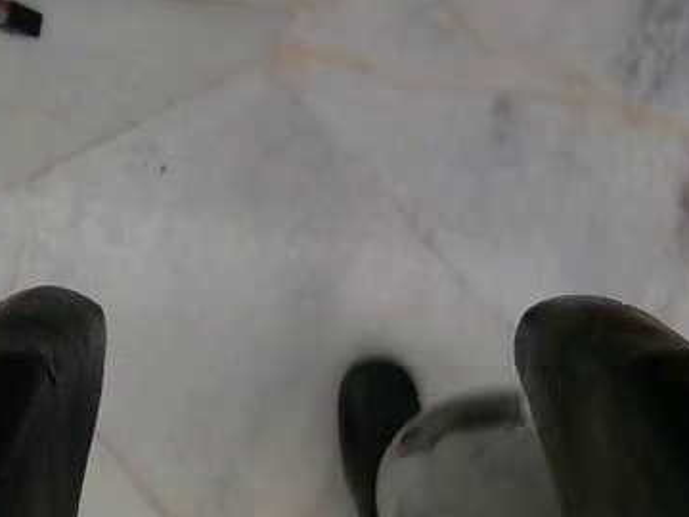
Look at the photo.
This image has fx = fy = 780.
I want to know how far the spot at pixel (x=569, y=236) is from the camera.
26.7 in

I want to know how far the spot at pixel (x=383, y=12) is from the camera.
26.7 in

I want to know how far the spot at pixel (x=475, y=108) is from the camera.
26.7 in

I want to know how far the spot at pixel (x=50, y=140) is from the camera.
25.9 in

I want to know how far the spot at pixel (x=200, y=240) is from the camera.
26.0 in

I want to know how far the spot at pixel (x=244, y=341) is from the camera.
25.9 in

